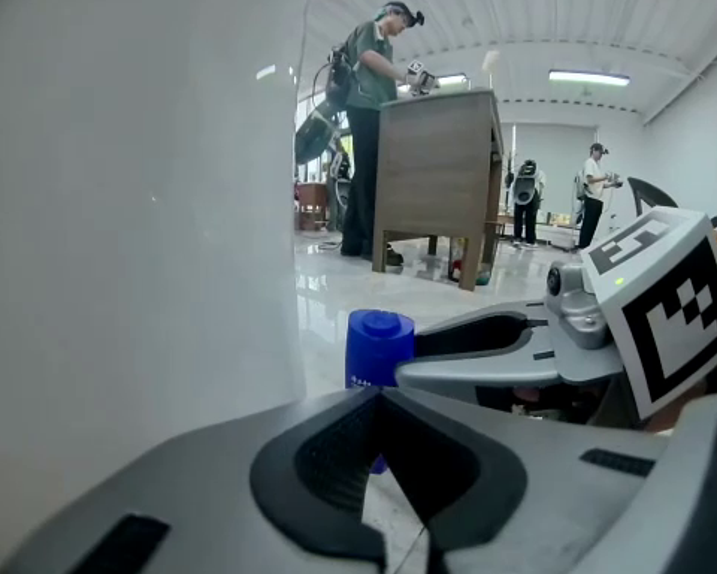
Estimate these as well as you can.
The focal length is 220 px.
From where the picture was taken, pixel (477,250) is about 0.749m away.
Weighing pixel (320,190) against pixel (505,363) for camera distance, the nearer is pixel (505,363).
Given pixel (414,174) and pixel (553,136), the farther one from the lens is pixel (553,136).
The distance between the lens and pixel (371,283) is 0.872m.
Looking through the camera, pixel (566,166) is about 3.050m away.
